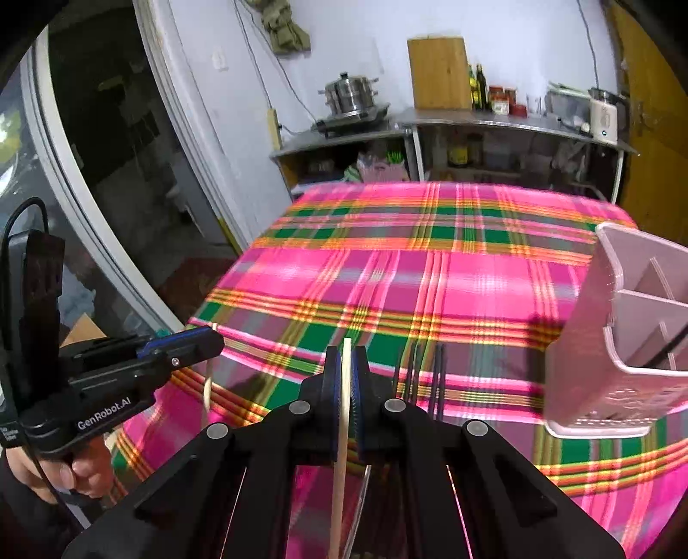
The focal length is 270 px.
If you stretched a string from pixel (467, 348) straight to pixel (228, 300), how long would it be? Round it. 33 centimetres
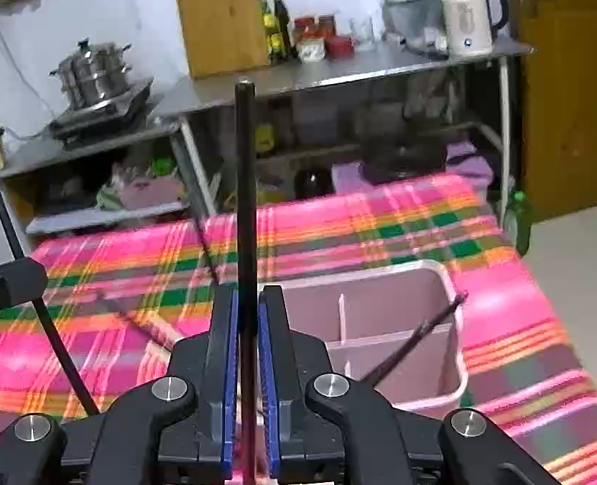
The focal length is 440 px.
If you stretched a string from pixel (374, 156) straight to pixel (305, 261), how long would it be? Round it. 103 centimetres
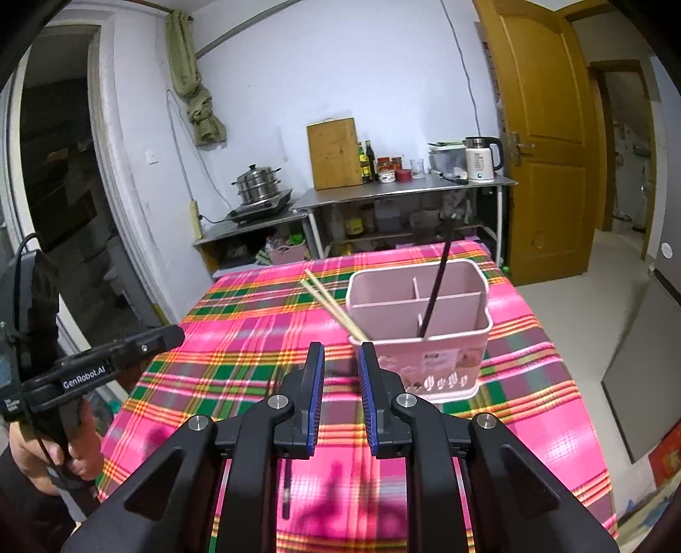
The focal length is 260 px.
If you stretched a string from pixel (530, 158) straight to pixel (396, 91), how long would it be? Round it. 91 centimetres
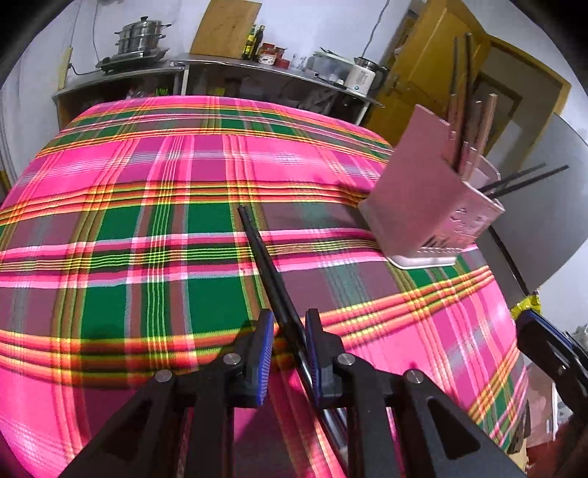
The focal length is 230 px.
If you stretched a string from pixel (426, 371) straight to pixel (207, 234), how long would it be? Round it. 21 centimetres
